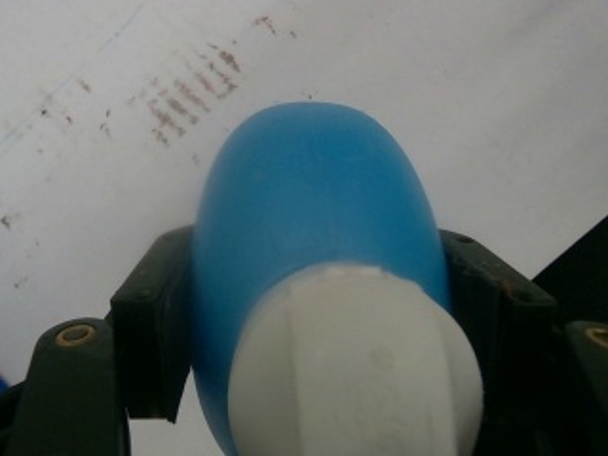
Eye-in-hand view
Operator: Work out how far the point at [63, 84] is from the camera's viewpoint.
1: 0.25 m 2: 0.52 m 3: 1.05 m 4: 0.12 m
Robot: 1
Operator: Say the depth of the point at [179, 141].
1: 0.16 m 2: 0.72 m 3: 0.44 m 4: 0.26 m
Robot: 4
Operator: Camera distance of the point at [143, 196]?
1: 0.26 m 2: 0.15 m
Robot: 1
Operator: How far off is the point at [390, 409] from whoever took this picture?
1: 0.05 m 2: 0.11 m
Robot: 1
